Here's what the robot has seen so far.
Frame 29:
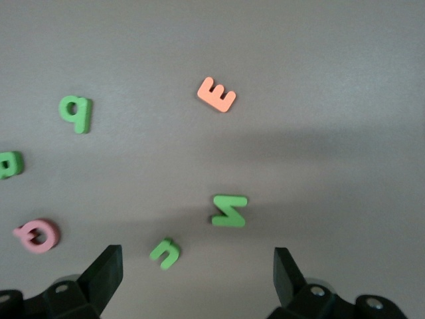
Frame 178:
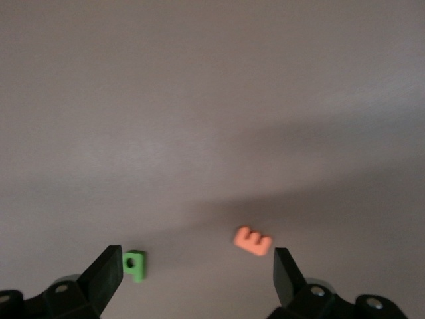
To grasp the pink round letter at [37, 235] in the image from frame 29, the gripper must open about 35 millimeters.
